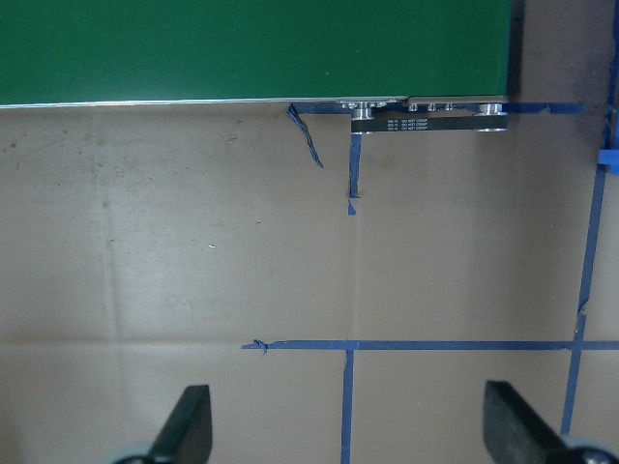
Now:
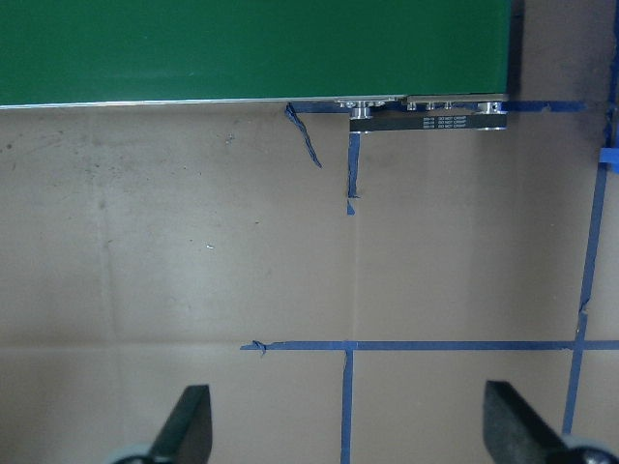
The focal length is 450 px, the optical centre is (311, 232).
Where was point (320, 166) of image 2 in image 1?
[322, 167]
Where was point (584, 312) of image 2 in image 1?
[583, 313]
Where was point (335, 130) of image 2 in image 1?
[336, 131]
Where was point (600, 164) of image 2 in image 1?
[598, 166]
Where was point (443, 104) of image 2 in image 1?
[444, 106]
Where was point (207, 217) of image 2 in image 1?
[209, 217]
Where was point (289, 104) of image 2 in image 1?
[291, 105]
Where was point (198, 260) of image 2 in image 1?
[200, 259]
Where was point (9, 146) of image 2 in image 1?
[13, 145]
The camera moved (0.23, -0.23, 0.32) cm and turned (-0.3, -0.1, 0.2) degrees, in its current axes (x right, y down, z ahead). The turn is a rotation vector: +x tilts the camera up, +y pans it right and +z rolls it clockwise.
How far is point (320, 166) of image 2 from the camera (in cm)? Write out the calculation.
Match in image 1: (322, 167)
Lens distortion: small
Corrected for the turn = (322, 167) rotated by (0.3, 0.1, -0.2) degrees = (323, 165)
Shift in x = 323 − 320 = 3 px, too small to triangulate
Estimated depth ≈ 43.4 cm
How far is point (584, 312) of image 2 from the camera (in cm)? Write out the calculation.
Match in image 1: (583, 313)
Lens distortion: small
Corrected for the turn = (583, 313) rotated by (0.3, 0.1, -0.2) degrees = (584, 310)
Shift in y = 310 − 312 = -2 px, too small to triangulate
Estimated depth ≈ 46.3 cm
